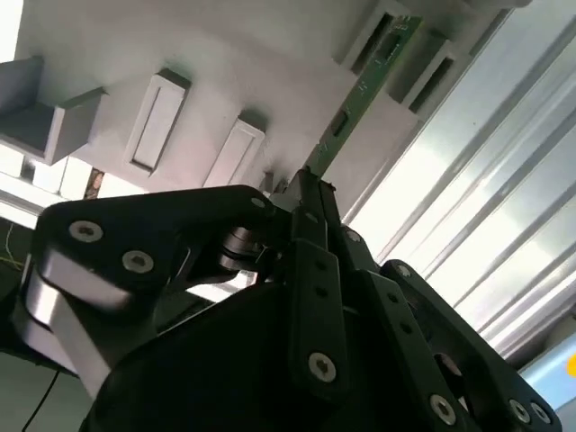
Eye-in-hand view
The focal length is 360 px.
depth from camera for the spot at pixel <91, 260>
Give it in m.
0.07 m
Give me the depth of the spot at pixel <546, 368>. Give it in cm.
28 cm
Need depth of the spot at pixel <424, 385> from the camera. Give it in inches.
3 in
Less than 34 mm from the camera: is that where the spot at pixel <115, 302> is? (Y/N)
N
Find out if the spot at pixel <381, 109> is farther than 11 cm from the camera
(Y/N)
Y
